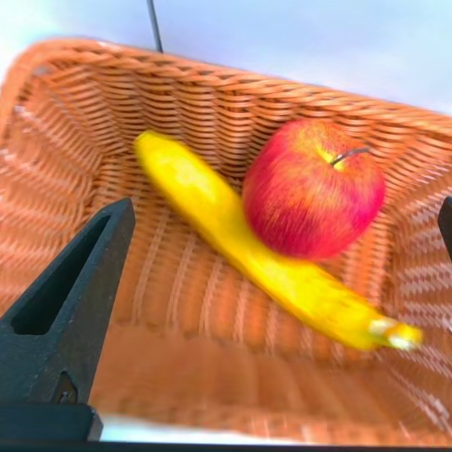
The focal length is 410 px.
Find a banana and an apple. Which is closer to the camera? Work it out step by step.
Banana: at (301, 286), depth ≈ 25.5 cm
Apple: at (314, 186), depth ≈ 22.3 cm
Comparison: 22.3 < 25.5
Answer: apple
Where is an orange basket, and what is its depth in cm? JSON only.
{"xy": [214, 363], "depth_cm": 25.3}
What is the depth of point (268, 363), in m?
0.27
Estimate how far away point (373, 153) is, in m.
0.27
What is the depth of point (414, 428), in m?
0.21
